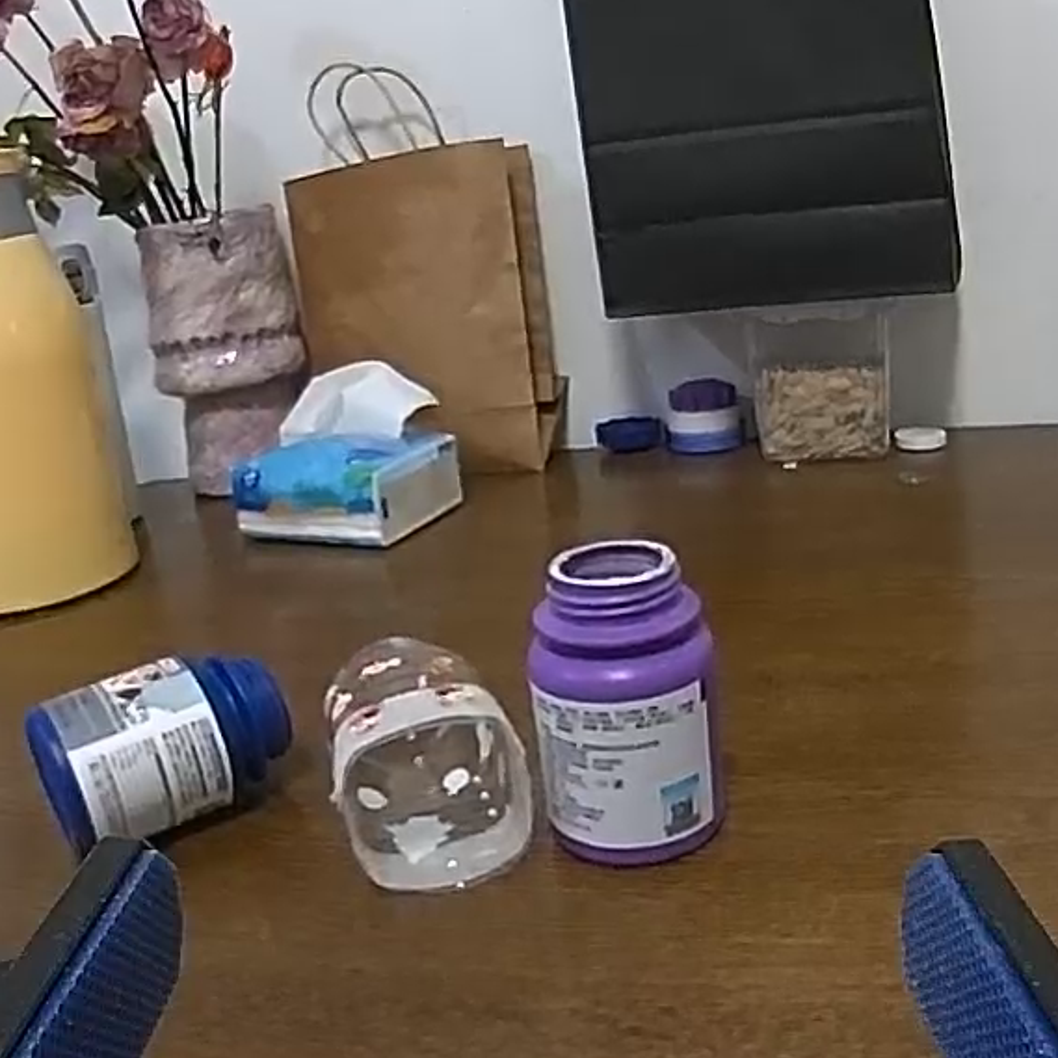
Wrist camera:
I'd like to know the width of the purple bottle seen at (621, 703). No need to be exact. around 59 mm
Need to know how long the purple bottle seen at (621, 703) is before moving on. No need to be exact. around 110 mm
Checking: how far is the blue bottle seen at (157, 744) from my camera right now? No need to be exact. around 402 mm
